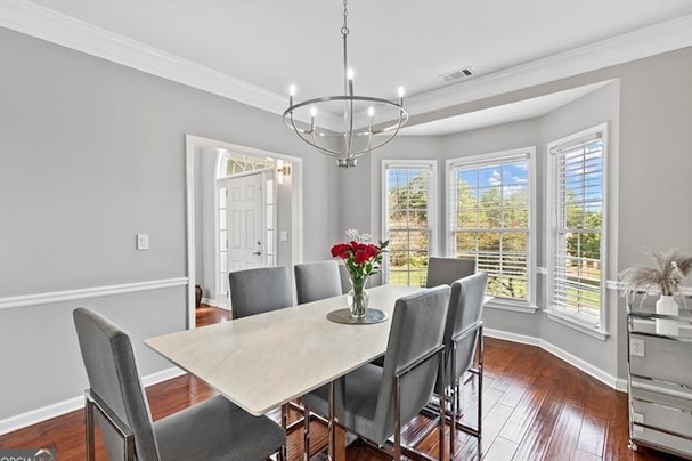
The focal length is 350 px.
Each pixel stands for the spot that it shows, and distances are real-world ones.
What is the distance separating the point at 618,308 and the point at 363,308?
2186 millimetres

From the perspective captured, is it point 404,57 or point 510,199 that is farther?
point 510,199

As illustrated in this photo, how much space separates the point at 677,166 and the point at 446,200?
2.17 m

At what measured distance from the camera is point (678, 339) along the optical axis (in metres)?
2.07

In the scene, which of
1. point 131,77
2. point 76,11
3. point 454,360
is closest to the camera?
point 454,360

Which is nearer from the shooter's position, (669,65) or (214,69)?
(669,65)

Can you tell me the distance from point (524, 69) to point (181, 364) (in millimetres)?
3430

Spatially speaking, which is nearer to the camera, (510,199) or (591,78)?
(591,78)

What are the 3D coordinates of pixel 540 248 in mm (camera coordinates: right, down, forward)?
(2087, 189, 3681)

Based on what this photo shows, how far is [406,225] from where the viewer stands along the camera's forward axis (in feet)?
14.3

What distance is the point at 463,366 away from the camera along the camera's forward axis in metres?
2.06

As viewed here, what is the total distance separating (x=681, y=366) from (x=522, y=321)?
145 cm

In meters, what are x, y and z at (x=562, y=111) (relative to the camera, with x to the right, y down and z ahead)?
(2.09, -1.15, 3.32)

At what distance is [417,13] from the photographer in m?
2.28

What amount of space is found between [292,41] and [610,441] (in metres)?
3.43

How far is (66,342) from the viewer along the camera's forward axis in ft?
8.12

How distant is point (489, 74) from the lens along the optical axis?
3.23 m

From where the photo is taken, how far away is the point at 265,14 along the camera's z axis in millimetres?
2301

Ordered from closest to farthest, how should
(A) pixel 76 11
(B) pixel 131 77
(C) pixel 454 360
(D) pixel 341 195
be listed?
(C) pixel 454 360
(A) pixel 76 11
(B) pixel 131 77
(D) pixel 341 195

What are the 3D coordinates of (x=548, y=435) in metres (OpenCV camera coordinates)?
(1.27, 1.28, 2.16)

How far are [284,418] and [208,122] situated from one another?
2576 mm

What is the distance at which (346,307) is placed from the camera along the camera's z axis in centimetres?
240

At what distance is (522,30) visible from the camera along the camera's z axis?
97.8 inches
